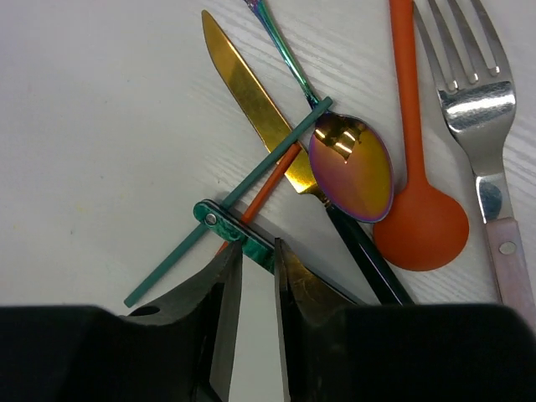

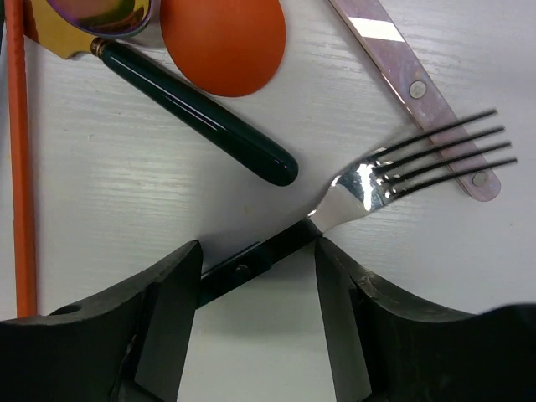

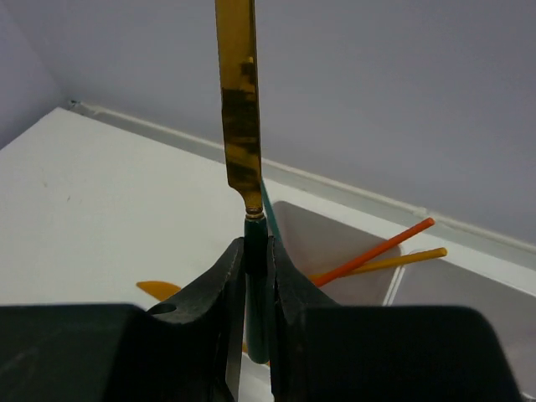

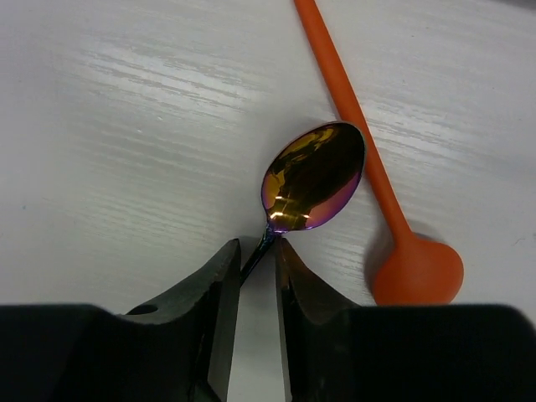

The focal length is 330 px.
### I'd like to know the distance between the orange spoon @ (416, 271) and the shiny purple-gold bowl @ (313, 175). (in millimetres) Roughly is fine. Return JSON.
{"answer_mm": 62}

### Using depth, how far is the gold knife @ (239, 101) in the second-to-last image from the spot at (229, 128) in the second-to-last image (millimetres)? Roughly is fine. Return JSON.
{"answer_mm": 11}

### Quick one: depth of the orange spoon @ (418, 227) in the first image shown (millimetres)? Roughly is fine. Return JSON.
{"answer_mm": 145}

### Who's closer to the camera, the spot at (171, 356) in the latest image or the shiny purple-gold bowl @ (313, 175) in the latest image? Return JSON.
{"answer": "spot at (171, 356) in the latest image"}

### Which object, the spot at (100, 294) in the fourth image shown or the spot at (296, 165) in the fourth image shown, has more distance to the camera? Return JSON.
{"answer": "spot at (100, 294) in the fourth image shown"}

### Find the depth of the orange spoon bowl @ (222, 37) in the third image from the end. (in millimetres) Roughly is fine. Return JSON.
{"answer_mm": 107}

